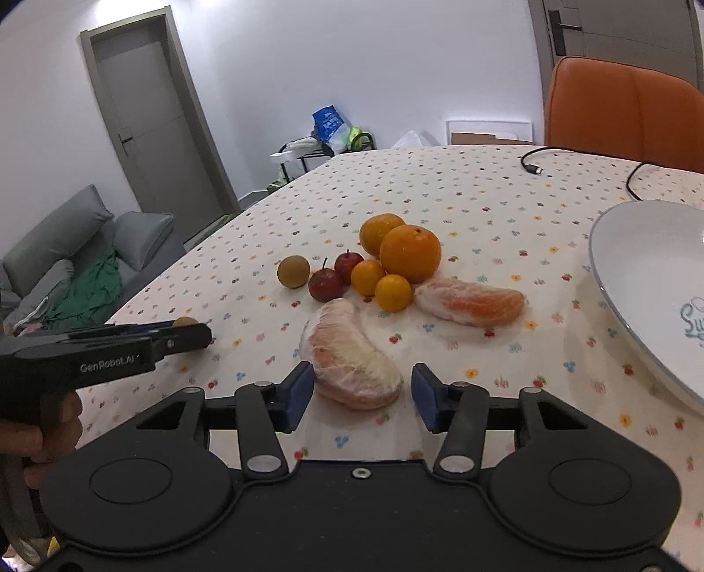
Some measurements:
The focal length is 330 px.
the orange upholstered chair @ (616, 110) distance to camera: 15.8 in
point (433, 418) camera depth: 3.7 in
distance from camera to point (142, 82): 70.3 in
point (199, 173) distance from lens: 97.7 in
